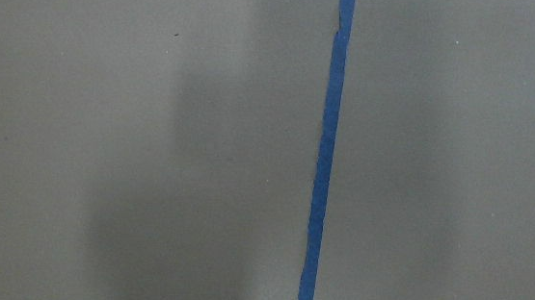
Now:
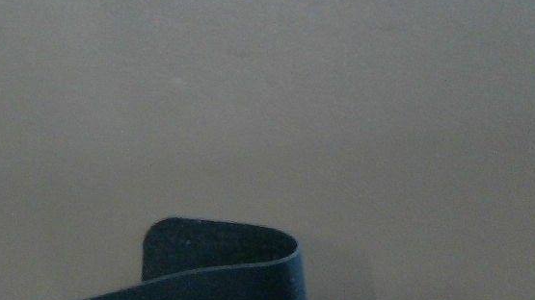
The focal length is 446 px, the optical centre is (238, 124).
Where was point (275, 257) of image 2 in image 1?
out of view
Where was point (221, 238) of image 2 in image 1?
out of view
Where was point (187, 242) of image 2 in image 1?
out of view
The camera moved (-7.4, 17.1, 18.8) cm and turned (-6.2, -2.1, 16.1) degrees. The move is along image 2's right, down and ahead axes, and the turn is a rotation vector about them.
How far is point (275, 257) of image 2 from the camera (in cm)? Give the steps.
In image 1: out of view, so can't triangulate
Depth ≈ 15.3 cm
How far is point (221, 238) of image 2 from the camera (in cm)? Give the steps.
In image 1: out of view, so can't triangulate
Depth ≈ 15.5 cm
